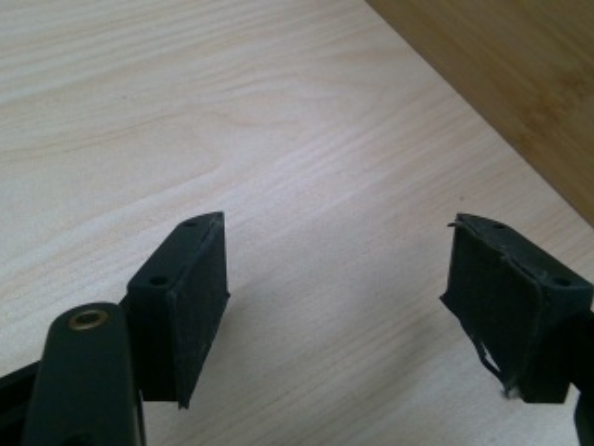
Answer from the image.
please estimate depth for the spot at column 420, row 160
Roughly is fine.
14 centimetres
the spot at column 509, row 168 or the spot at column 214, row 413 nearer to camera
The spot at column 214, row 413
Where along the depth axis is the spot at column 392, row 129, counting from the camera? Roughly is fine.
14 centimetres
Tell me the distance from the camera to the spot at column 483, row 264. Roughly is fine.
8 centimetres
